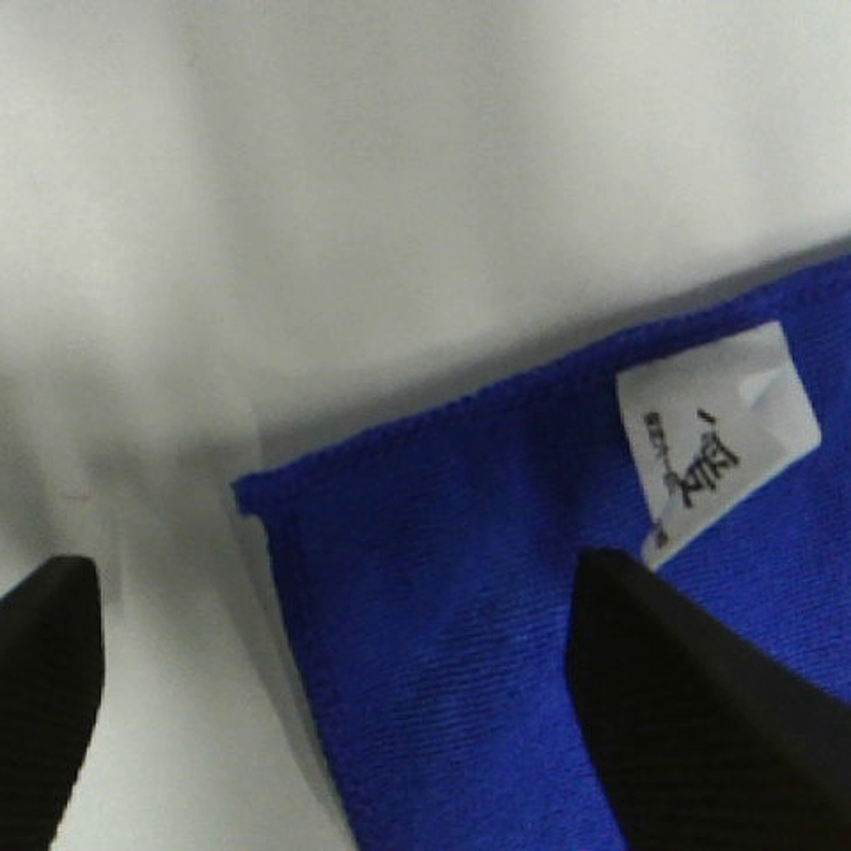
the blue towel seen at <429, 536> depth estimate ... 14 centimeters
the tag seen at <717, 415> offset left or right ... right: 5 centimeters
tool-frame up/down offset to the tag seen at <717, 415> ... up: 3 centimeters
